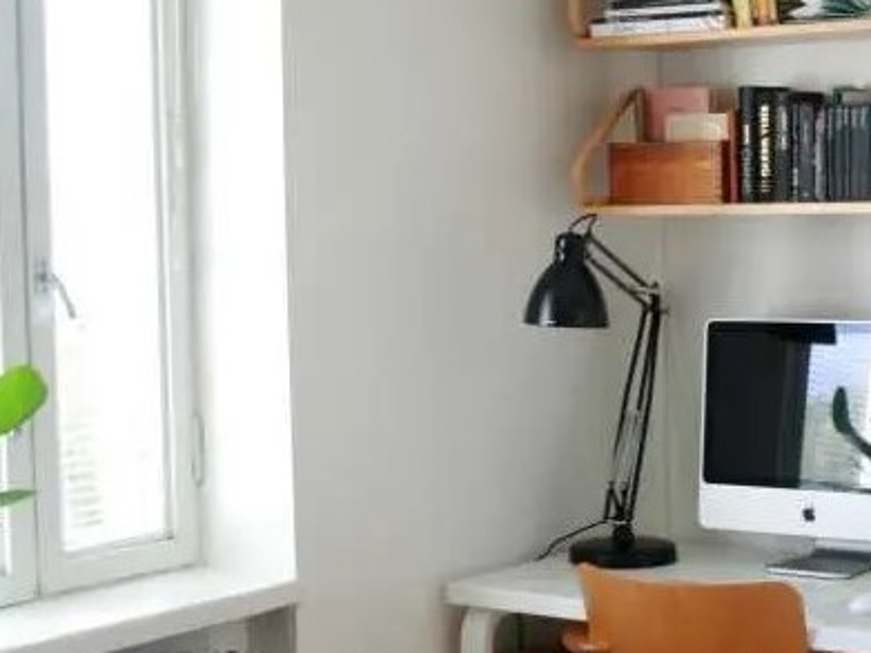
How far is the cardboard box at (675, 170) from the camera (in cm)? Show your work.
Edge pixels: (607, 173), (727, 173)
Real span ~ 22.3 cm
Apparent span = 727 - 607 = 120 px
Focal length ~ 2320 px
Depth = focal length * real span / apparent span = 2320 * 22.3 / 120 = 431.1 cm
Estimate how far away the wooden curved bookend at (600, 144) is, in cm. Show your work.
Edge pixels: (634, 87), (582, 211)
Real span ~ 25.8 cm
Apparent span = sqrt((634 - 582)**2 + (211 - 87)**2) = 134 px
Depth = focal length * real span / apparent span = 2320 * 25.8 / 134 = 446.7 cm
